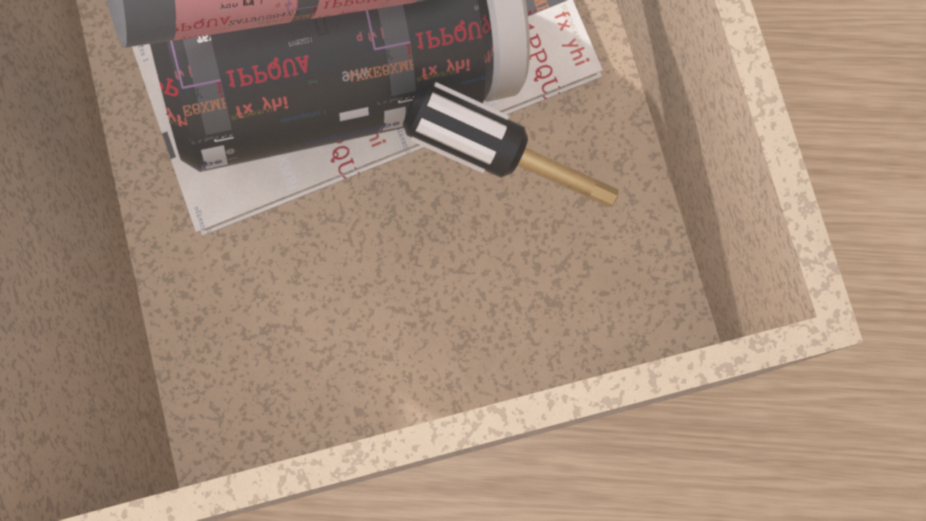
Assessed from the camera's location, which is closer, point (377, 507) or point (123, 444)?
point (123, 444)

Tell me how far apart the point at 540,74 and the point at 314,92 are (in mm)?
120

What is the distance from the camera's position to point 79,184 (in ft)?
1.502

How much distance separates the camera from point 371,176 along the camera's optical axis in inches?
19.36

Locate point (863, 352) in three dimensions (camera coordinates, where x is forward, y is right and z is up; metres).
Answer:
(0.464, 0.169, -0.039)

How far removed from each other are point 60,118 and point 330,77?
130 millimetres

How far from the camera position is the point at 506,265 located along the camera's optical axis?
480 mm

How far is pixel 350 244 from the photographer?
48.8 cm

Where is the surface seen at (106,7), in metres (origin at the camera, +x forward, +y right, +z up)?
(0.516, -0.167, 0.118)

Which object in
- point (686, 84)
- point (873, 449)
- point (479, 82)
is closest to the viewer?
point (686, 84)

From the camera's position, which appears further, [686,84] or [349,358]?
[349,358]

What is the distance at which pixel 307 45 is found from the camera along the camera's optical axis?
397 mm

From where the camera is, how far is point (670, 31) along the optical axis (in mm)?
392

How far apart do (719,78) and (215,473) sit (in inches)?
10.81

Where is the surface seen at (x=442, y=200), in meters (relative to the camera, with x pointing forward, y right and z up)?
(0.487, -0.009, 0.026)

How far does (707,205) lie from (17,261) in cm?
24.8

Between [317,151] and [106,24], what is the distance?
4.85 inches

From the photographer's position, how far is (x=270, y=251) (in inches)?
19.30

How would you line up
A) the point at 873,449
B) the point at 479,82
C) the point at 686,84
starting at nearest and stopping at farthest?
the point at 686,84, the point at 479,82, the point at 873,449

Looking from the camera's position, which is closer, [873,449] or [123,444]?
[123,444]

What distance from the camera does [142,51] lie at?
500mm

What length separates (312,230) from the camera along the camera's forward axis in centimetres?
49.0

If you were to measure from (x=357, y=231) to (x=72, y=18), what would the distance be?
16.6cm
